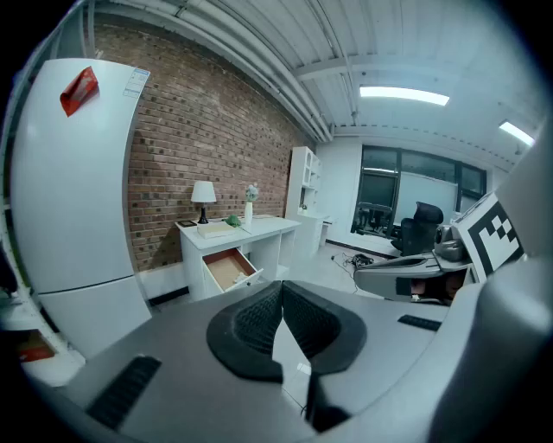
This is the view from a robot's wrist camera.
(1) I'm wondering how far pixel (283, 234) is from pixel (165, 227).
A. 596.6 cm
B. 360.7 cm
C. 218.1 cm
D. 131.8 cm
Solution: D. 131.8 cm
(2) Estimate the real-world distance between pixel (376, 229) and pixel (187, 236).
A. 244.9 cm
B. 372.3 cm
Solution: B. 372.3 cm
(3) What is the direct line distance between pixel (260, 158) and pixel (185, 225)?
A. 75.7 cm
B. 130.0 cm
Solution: B. 130.0 cm
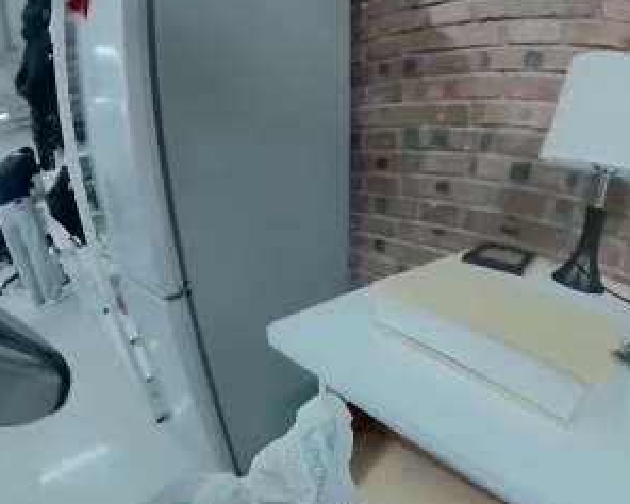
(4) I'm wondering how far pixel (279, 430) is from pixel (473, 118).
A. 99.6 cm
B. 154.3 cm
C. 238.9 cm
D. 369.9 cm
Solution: A. 99.6 cm
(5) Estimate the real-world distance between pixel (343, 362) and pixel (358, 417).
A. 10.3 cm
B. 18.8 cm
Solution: B. 18.8 cm
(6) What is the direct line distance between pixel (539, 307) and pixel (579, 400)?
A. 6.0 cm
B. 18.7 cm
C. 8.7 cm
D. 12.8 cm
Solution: D. 12.8 cm
